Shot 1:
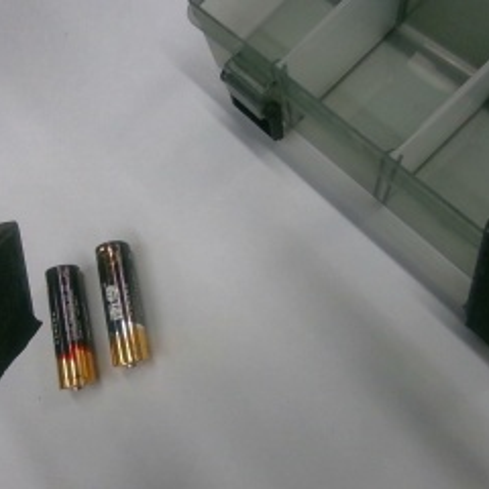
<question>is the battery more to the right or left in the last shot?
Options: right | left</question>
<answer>left</answer>
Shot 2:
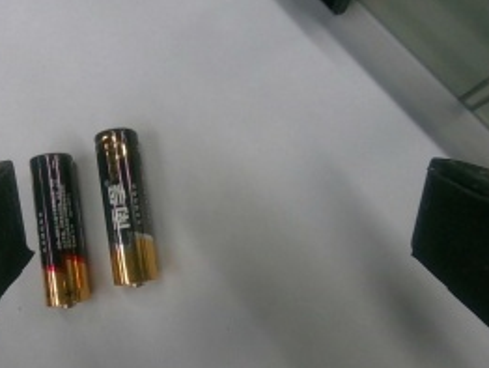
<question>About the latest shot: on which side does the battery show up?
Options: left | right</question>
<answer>left</answer>
